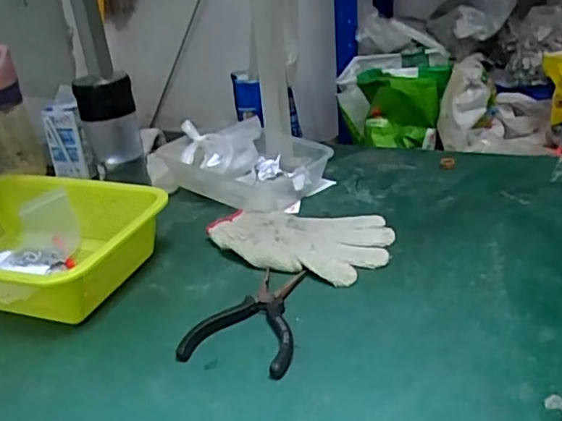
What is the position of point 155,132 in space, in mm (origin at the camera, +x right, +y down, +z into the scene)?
(-219, -136, 996)

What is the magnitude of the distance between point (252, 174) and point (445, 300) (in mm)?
377

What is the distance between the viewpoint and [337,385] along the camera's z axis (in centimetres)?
45.0

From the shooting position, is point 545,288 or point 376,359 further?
point 545,288

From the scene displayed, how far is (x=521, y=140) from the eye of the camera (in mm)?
1661

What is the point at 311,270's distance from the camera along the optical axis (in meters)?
0.587

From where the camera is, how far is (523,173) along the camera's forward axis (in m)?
0.755

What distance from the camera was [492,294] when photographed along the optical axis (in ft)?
1.734

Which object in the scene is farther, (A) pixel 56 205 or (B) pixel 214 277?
(A) pixel 56 205

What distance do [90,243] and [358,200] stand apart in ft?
1.128

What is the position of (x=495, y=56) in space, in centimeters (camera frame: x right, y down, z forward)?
(74.9, -54.1, 199.9)

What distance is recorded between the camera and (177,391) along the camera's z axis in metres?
0.463

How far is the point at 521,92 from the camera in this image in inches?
70.08

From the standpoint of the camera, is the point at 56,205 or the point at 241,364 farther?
the point at 56,205

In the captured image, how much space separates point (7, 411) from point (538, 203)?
59.6 cm

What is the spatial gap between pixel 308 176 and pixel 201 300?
290mm

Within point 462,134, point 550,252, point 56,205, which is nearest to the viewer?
point 550,252

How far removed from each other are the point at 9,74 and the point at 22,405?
55.8cm

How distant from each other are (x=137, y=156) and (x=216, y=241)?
0.181 meters

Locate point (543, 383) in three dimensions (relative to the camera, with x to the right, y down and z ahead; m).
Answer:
(0.195, 0.129, 0.425)

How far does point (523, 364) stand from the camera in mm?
447

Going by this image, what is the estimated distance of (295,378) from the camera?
0.460 metres

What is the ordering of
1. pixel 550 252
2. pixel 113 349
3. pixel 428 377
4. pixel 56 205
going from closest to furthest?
pixel 428 377 → pixel 113 349 → pixel 550 252 → pixel 56 205
